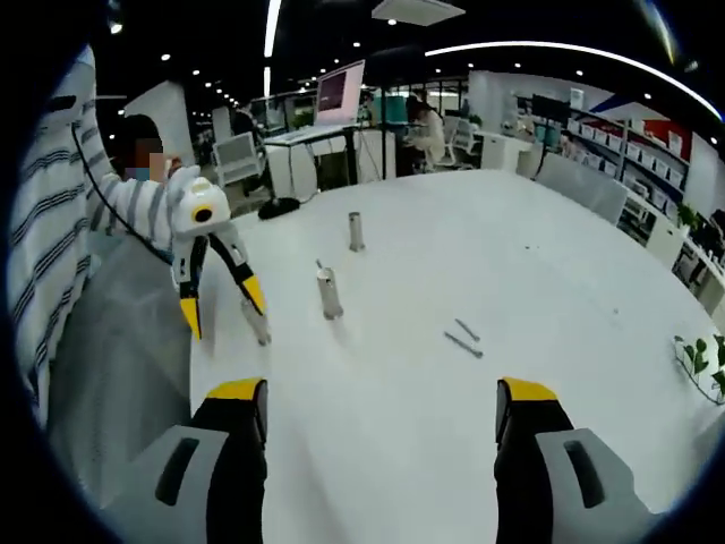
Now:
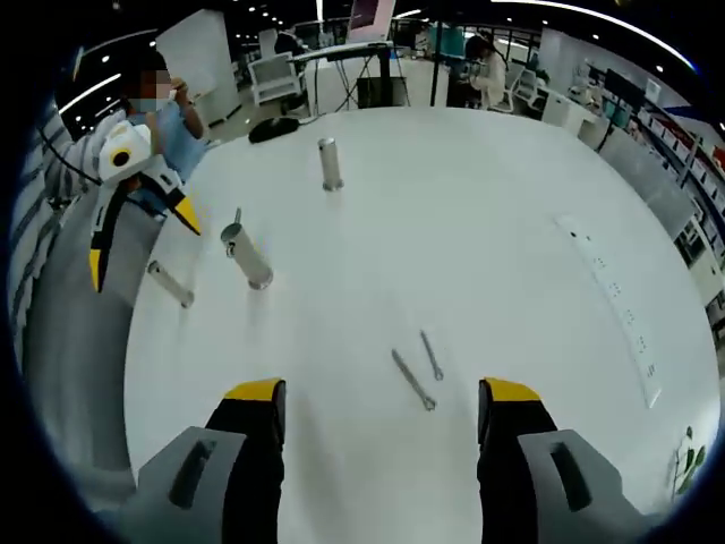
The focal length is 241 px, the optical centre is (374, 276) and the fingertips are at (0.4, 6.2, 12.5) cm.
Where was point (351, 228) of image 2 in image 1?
[384, 273]
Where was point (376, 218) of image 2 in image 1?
[397, 265]
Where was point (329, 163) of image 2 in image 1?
[355, 230]
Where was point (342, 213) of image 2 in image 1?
[372, 267]
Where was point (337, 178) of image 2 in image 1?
[360, 241]
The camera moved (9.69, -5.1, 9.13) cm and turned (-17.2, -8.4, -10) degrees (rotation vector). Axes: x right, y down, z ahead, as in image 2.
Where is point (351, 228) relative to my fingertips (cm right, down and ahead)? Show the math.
Match in image 1: (384, 273)
Lens distortion: small
Without the rotation = (384, 273) rotated by (17.2, 8.4, 10) degrees = (428, 203)
Parallax in x = 428 - 351 = 77 px
Pixels from centre = 428 - 374 = 54 px
Depth = (focal length × move right - pixels from centre × move ahead) / parallax = (241 × 9.69 - 54 × 9.13) / 77 = (2335.29 - 493.02) / 77 = 1842.27 / 77 = 23.9 cm
Right of the camera = (x - centre x) × depth / focal length = (351 - 374) × 23.9 / 241 = -2.3 cm
Down from the camera = (y - centre y) × depth / focal length = (228 - 276) × 23.9 / 241 = -4.8 cm
From the fingertips = (right, down, depth) - fingertips = (-2.3, -4.8, 23.9) - (0.4, 6.2, 12.5) = (-2.7, -11.0, 11.4) cm
Would closing now pinch that exact spot? no
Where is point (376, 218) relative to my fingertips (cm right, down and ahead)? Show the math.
Match in image 1: (397, 265)
Lens distortion: small
Without the rotation = (397, 265) rotated by (17.2, 8.4, 10) degrees = (444, 196)
Parallax in x = 444 - 376 = 68 px
Pixels from centre = 444 - 374 = 70 px
Depth = (focal length × move right - pixels from centre × move ahead) / parallax = (241 × 9.69 - 70 × 9.13) / 68 = (2335.29 - 639.1) / 68 = 1696.19 / 68 = 24.9 cm
Right of the camera ≈ 0.3 cm
Down from the camera ≈ -6.2 cm
From the fingertips = (right, down, depth) - fingertips = (0.3, -6.2, 24.9) - (0.4, 6.2, 12.5) = (-0.1, -12.4, 12.4) cm
Would closing now pinch that exact spot? no
